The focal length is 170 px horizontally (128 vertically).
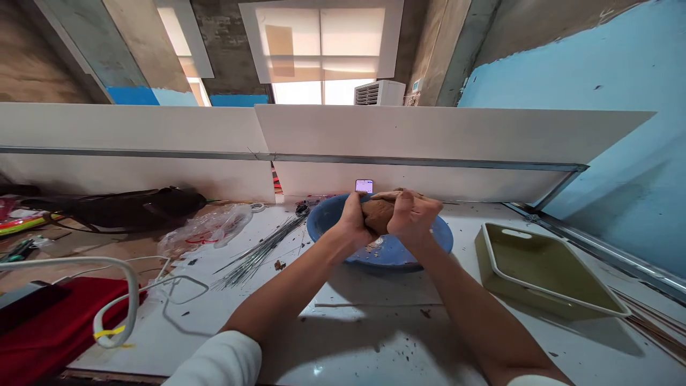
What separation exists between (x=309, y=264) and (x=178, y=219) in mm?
718

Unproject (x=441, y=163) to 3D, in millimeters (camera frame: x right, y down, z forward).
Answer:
(422, -161, 683)

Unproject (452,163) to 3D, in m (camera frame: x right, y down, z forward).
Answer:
(0.474, -0.162, 0.692)

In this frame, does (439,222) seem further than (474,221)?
No

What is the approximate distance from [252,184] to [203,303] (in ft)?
1.87

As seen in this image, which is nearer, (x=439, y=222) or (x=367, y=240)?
(x=367, y=240)

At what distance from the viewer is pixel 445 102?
176.4 cm

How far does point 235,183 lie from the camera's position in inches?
31.67

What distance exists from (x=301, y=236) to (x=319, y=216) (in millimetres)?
157

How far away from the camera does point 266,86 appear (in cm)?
360.0

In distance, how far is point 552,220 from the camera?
82.4 centimetres

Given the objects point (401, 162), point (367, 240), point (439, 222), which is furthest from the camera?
point (401, 162)

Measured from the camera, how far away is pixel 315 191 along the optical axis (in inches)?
35.97

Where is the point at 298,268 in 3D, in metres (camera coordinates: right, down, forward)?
(-0.065, 0.158, 0.261)

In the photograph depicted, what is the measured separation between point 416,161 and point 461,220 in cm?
38.2

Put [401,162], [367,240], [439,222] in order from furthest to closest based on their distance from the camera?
[401,162] > [439,222] > [367,240]

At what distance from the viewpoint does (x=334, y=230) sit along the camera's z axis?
0.873 feet

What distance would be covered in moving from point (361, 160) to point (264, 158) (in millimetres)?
395

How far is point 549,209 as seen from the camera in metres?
0.82

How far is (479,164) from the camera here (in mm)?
696

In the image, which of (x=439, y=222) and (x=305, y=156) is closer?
(x=439, y=222)

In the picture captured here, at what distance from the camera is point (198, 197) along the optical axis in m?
0.80

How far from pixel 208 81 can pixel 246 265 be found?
214.28 inches
